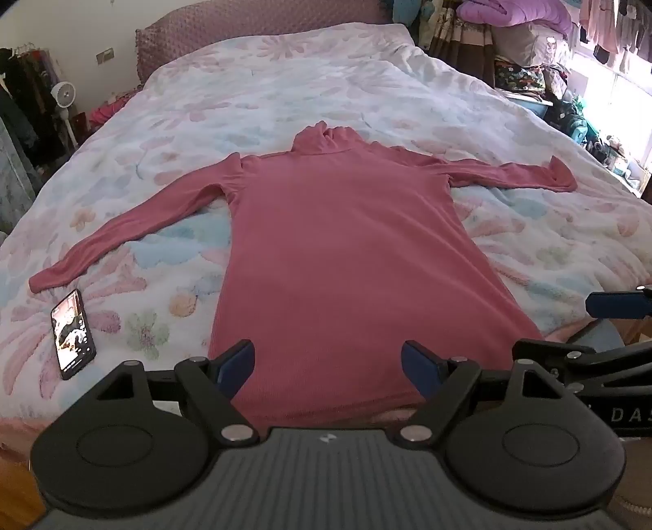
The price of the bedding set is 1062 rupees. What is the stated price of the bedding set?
1062 rupees
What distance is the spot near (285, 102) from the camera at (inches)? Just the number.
34.6
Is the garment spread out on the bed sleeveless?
No, it is not.
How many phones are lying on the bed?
There is one phone on the bed.
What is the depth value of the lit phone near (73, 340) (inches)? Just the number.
12.7
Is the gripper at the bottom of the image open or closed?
The gripper is open.
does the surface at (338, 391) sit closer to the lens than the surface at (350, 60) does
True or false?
True.
